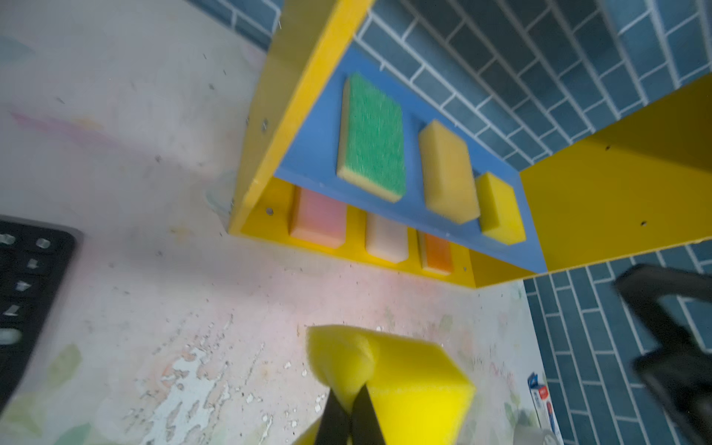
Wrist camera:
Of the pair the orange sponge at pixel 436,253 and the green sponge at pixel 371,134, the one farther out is the orange sponge.
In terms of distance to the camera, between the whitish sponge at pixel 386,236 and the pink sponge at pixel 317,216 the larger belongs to the whitish sponge.
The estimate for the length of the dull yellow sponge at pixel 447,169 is 12.1 cm.
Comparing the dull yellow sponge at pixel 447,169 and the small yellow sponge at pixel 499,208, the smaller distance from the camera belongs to the dull yellow sponge.
